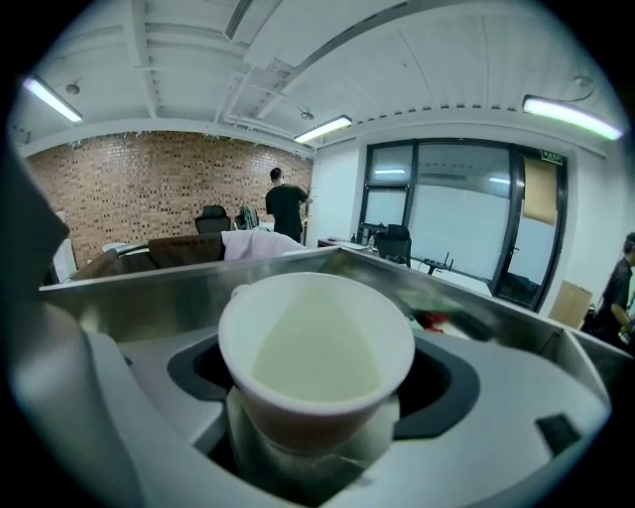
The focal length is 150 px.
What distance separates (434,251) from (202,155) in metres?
4.38

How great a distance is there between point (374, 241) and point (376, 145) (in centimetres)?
231.1

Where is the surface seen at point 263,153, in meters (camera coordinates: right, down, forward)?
(-1.131, -2.098, 2.715)

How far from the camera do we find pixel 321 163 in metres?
3.34

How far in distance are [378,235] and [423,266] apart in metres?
1.23

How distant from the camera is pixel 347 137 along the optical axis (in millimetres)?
2566

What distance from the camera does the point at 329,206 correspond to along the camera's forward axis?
3.36 meters

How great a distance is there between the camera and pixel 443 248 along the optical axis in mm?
2040

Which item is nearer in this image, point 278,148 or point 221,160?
point 221,160

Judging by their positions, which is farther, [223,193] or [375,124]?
[223,193]

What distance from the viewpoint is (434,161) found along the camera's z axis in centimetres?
190.7

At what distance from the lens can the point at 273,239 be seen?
419mm

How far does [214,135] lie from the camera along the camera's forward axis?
200.7cm

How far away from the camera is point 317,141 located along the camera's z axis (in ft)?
10.03

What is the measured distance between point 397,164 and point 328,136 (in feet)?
5.48

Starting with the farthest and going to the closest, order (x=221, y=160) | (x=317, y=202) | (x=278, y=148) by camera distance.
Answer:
(x=317, y=202) > (x=278, y=148) > (x=221, y=160)

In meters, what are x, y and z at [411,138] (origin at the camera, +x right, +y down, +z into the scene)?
(1.676, -2.042, 2.020)

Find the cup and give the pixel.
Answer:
(315, 343)
